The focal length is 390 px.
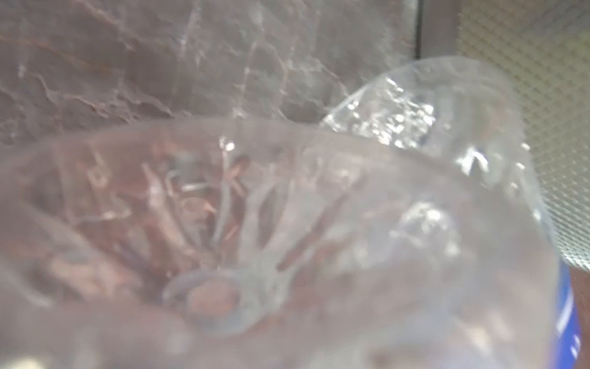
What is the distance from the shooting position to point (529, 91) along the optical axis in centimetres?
14.5

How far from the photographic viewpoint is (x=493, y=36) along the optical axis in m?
0.151

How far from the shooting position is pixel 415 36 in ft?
0.557

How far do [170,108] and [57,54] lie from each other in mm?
31

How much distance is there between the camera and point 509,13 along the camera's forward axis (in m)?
0.147

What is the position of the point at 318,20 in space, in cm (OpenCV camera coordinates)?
(0.6, -5.0, 14.1)

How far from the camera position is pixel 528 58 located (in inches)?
5.68

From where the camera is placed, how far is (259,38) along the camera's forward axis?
129mm

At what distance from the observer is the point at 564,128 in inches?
5.55

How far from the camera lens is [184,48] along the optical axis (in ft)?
0.375

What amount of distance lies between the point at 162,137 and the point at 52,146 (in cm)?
3.0

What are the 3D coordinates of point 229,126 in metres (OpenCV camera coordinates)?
(-0.022, -0.016, 0.125)

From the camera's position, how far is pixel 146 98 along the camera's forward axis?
0.109 meters

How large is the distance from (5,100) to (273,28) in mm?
80

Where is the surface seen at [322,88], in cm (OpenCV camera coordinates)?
(0.8, -3.1, 14.7)

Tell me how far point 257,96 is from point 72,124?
0.058 metres

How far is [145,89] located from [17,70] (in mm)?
32
